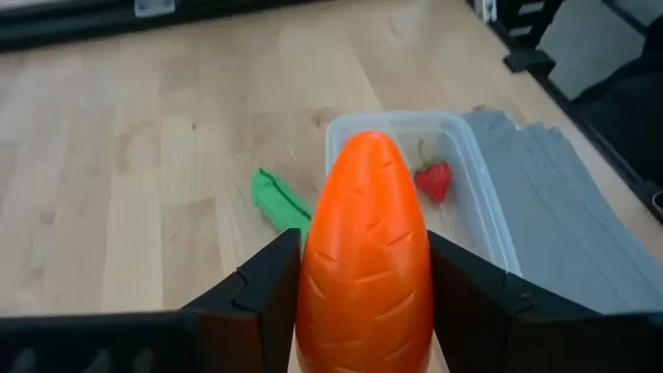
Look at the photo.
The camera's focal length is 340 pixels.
viewer distance to the spot at (x=35, y=151): 13.2 inches
the spot at (x=437, y=222) distance to camera: 11.3 inches
the spot at (x=92, y=64) camera depth: 16.0 inches
estimated depth of the spot at (x=310, y=182): 12.3 inches
the spot at (x=474, y=160) depth (from camera): 10.5 inches
